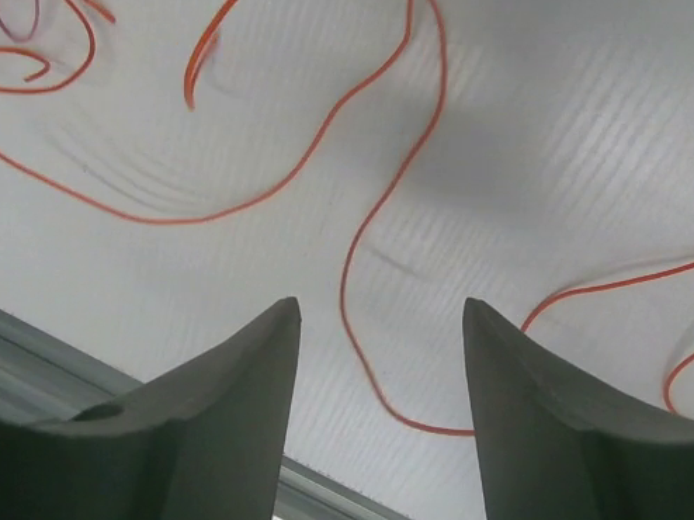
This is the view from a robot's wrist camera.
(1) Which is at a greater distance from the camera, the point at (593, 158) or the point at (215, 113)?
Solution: The point at (215, 113).
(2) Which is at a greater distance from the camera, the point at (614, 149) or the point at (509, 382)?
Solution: The point at (614, 149).
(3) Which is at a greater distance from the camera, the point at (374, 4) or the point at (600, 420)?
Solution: The point at (374, 4).
